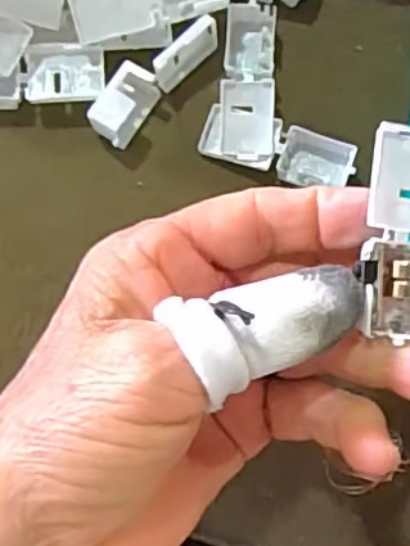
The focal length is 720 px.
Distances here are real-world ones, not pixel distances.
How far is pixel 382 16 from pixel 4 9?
14.0 centimetres

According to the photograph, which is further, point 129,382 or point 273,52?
point 273,52

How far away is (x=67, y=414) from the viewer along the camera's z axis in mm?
170

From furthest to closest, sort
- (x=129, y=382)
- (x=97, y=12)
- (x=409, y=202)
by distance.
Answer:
1. (x=97, y=12)
2. (x=409, y=202)
3. (x=129, y=382)

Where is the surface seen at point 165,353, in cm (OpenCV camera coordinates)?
(-0.9, 1.9, 16.8)

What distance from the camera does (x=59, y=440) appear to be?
0.17 meters

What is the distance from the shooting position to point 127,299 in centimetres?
18.9

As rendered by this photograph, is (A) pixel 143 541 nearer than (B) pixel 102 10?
Yes

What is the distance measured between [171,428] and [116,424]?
0.01 m

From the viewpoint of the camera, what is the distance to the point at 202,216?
0.654ft

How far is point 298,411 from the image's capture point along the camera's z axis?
20.6cm

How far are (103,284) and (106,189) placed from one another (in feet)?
0.26

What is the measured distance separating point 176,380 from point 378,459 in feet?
0.18

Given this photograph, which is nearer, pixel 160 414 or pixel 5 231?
pixel 160 414

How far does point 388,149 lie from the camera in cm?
18.8

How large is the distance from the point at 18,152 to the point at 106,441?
13.6cm

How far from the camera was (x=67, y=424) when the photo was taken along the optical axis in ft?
0.55

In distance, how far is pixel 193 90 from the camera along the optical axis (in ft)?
0.88

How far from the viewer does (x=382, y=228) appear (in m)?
0.19

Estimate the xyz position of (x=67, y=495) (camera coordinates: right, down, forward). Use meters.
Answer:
(-0.032, 0.051, 0.168)

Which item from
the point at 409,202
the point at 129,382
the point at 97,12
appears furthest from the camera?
the point at 97,12

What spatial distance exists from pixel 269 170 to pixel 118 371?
0.12m

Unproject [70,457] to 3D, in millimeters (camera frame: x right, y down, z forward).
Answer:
(-31, 42, 167)
